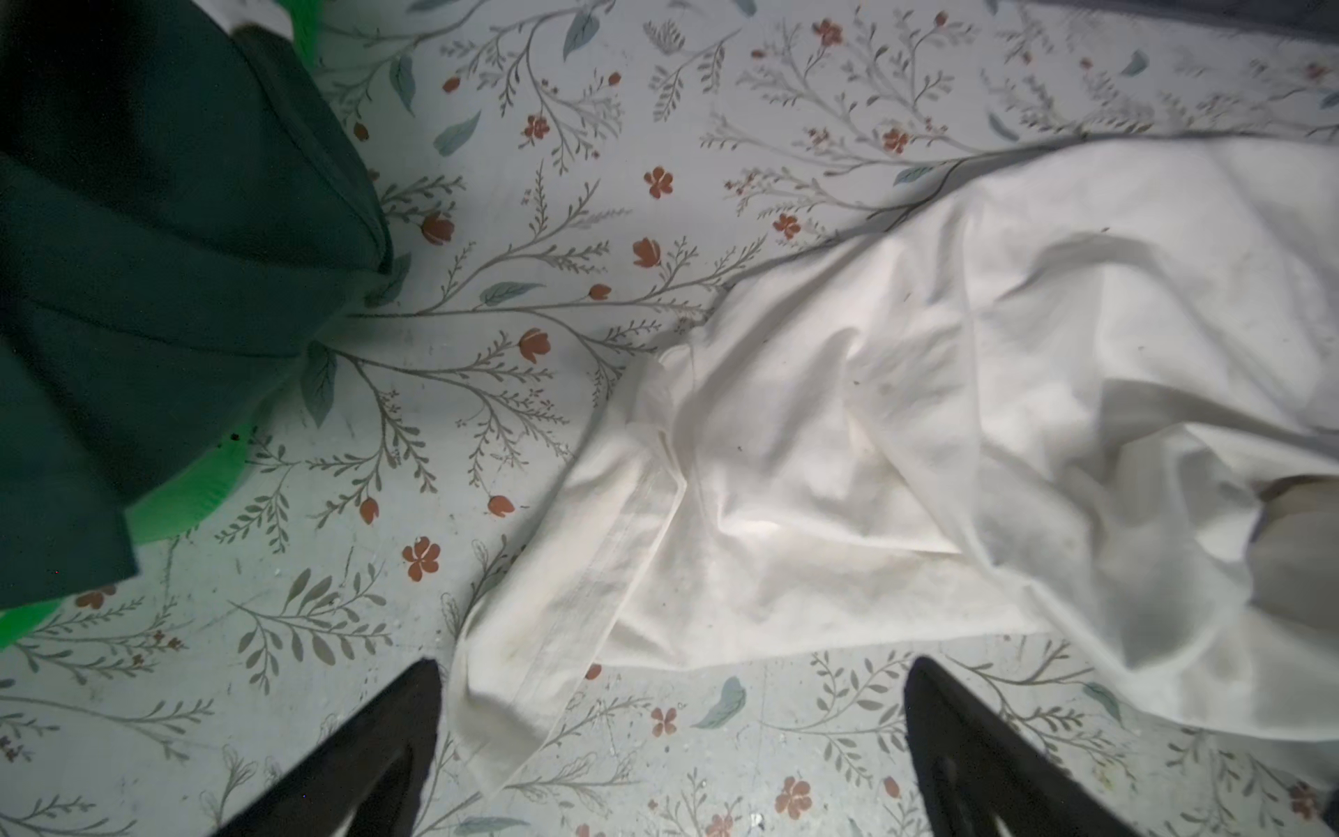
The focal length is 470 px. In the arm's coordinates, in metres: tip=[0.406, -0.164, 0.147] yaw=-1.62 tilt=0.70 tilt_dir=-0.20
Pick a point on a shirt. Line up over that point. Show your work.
Shirt: at (551, 637)
Spot straight below the gripper: (631, 602)
Error right in the picture: about -0.034 m
Error up in the picture: about -0.012 m
Picture right, in the arm's axes = (cos(yaw), sin(yaw)) = (cos(-1.62), sin(-1.62)) = (-0.049, -0.999)
Picture up, in the arm's axes = (-sin(yaw), cos(yaw)) = (0.999, -0.049)
Move = error right * picture right + error up * picture up = -0.034 * (-0.049, -0.999) + (-0.012) * (0.999, -0.049) = (-0.010, 0.035) m
Target = tip + move = (0.406, -0.164) + (-0.010, 0.035) = (0.396, -0.129) m
Length of the move = sqrt((-0.010)^2 + 0.035^2) = 0.036 m
Already lined up (within 0.02 m)? 0.036 >= 0.02, so no
